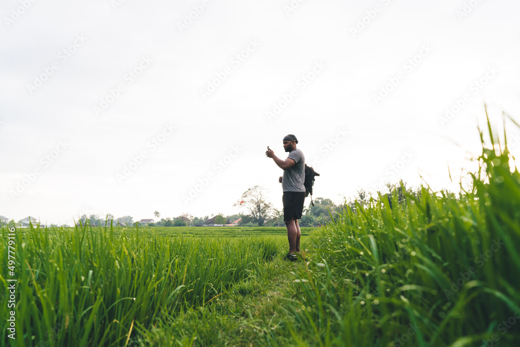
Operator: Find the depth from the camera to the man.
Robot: approx. 13.7 ft
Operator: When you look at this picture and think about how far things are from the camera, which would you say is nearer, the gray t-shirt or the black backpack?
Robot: the gray t-shirt
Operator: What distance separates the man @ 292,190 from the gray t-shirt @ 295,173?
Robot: approx. 0.8 ft
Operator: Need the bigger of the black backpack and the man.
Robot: the man
